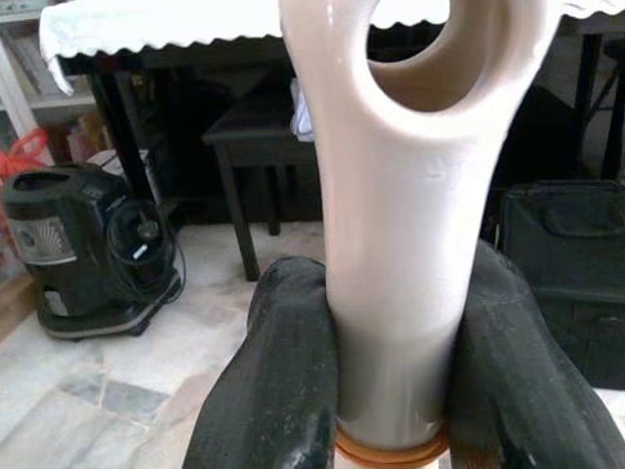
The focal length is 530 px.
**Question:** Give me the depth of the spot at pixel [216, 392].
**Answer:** Approximately 2.9 inches

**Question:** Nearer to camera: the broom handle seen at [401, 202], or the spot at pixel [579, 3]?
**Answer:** The broom handle seen at [401, 202]

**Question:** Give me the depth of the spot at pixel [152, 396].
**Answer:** Approximately 44.5 inches

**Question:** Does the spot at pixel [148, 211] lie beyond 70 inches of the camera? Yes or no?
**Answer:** No

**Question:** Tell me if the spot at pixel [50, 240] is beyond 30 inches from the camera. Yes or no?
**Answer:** Yes

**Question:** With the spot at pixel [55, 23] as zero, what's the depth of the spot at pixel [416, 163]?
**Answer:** Approximately -47.8 inches

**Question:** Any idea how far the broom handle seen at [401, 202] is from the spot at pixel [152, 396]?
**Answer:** Approximately 46.4 inches

